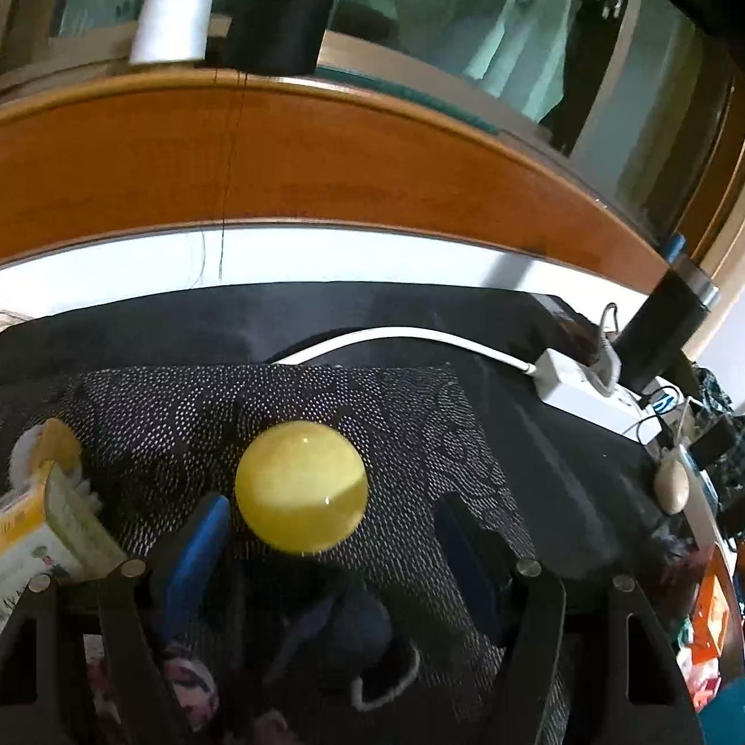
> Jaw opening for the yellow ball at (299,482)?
I'd say 5.0 cm.
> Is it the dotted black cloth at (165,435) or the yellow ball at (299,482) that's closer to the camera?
The yellow ball is closer to the camera.
